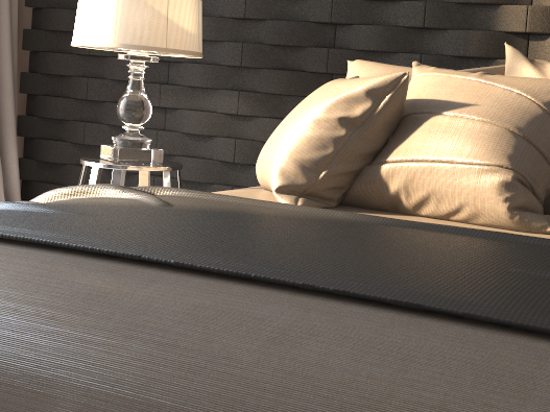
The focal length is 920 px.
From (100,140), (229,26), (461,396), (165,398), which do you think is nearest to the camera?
(461,396)

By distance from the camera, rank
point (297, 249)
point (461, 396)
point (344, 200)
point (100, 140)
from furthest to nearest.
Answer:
point (100, 140)
point (344, 200)
point (297, 249)
point (461, 396)

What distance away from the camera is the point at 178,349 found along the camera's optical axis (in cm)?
139

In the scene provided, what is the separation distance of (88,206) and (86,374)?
766 mm

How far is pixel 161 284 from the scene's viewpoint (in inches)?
61.7

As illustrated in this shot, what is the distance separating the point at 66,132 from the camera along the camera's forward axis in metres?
4.37

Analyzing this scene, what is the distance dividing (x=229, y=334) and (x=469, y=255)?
55 centimetres

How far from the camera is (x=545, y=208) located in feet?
8.05

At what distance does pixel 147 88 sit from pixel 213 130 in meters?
0.39

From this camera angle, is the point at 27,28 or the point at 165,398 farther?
the point at 27,28

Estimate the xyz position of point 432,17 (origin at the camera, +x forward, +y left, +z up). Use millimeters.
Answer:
(3361, -584, 706)

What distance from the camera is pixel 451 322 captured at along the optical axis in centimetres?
137

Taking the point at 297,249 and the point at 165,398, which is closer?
the point at 165,398

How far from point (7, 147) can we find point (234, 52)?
4.02 feet

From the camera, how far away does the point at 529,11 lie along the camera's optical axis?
3160 mm

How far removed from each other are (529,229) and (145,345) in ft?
3.62

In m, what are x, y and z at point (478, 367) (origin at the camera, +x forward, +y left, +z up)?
(1.23, -0.27, -0.22)

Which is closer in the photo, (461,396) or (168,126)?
(461,396)

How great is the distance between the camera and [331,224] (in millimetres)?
1993

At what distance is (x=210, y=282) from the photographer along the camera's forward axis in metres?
1.57

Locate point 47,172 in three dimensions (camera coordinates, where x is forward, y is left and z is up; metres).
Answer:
(4.45, 1.03, 0.16)

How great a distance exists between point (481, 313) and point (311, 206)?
1.05 meters

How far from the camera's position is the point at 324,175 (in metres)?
2.39
